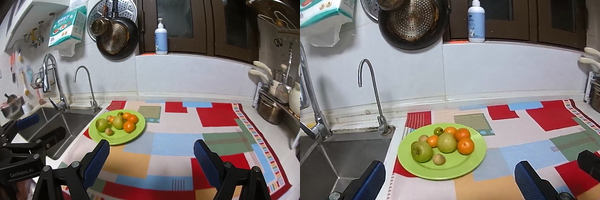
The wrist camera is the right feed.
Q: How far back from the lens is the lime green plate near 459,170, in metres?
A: 0.337 metres.
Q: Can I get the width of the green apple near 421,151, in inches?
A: 2.0 inches.
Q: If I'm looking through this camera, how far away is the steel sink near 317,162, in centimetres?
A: 40.3 centimetres.
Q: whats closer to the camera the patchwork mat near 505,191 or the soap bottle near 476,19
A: The patchwork mat.
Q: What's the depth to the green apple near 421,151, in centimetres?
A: 36.1 centimetres.
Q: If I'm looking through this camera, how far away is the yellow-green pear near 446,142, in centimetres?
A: 38.7 centimetres.
